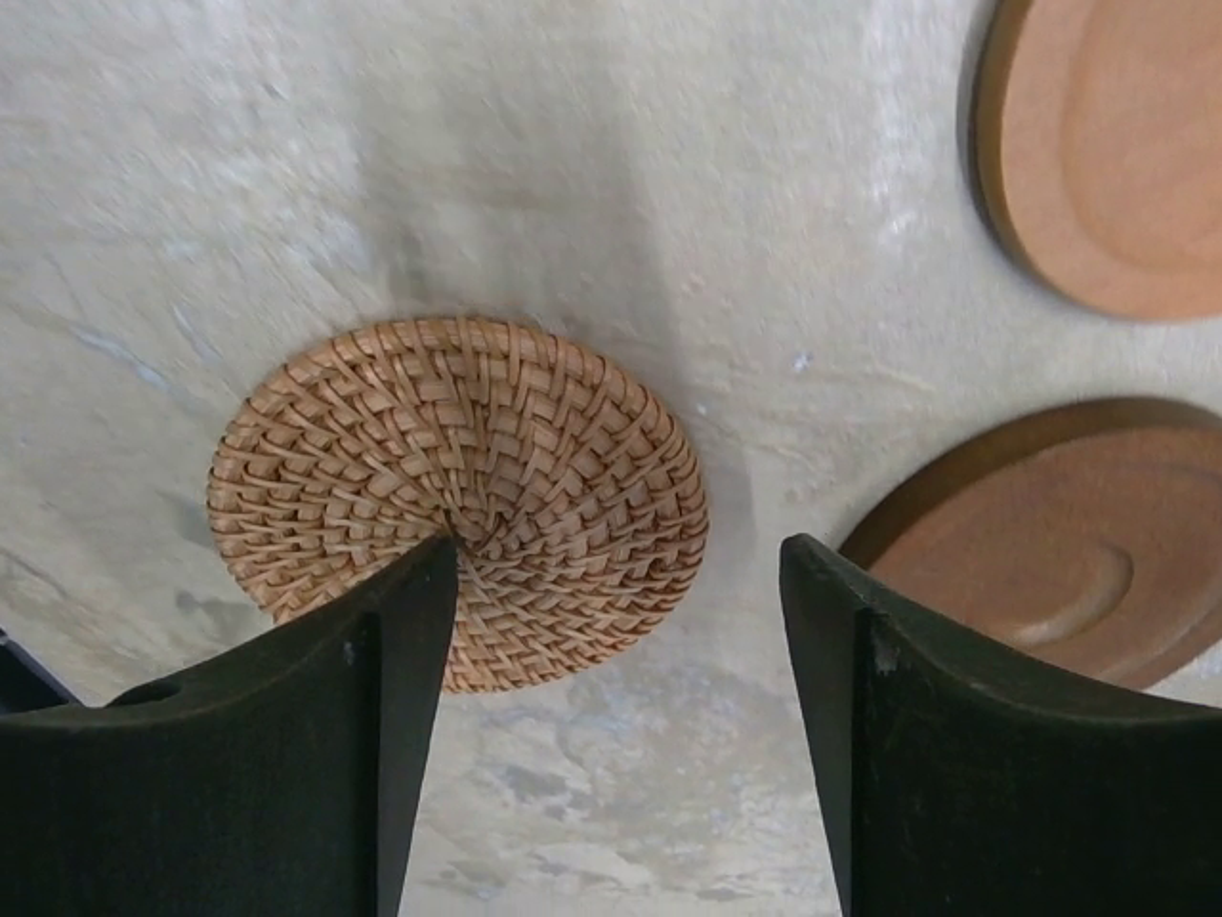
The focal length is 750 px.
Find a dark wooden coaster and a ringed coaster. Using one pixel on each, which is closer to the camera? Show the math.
Dark wooden coaster: pixel (1062, 533), depth ≈ 16.6 cm
Ringed coaster: pixel (493, 434), depth ≈ 13.5 cm
Compare the depths: 13.5 < 16.6
Answer: ringed coaster
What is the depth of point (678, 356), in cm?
13.5
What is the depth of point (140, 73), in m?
0.099
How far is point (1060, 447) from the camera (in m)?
0.147
